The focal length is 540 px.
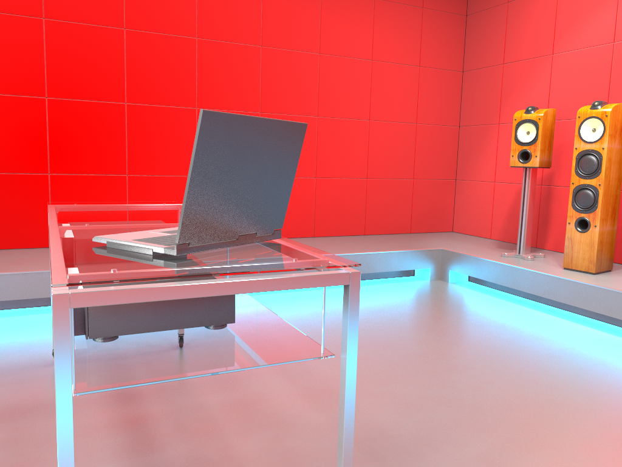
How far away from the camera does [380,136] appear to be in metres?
4.71

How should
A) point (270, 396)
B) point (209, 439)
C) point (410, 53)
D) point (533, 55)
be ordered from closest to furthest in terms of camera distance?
point (209, 439) < point (270, 396) < point (533, 55) < point (410, 53)

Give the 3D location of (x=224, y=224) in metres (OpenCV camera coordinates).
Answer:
(-0.18, -0.02, 1.14)

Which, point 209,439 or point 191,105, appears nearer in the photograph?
point 209,439

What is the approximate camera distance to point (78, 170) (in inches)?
145

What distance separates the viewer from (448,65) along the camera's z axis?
194 inches

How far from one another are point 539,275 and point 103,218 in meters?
2.66

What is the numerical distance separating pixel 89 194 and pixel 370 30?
2619mm

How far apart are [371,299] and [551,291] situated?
1.10 metres

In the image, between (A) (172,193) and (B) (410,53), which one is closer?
(A) (172,193)

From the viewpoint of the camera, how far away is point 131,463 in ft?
5.15

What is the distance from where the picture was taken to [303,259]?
1092 millimetres

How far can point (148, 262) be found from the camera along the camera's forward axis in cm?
101

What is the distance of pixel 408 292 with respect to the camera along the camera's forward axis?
3.75 m

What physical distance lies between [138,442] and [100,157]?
2546 millimetres

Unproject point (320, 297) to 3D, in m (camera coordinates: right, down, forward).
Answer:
(0.06, 0.42, 3.55)

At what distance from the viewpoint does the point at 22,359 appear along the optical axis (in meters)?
2.34

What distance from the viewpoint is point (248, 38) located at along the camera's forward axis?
4.09m

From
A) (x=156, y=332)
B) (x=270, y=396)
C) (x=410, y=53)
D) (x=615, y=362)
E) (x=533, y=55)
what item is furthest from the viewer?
(x=410, y=53)

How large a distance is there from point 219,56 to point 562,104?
8.53ft

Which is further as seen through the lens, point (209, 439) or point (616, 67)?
point (616, 67)

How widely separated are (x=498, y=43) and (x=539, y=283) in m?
2.32

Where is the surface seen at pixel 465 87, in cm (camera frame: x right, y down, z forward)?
(143, -135, 499)
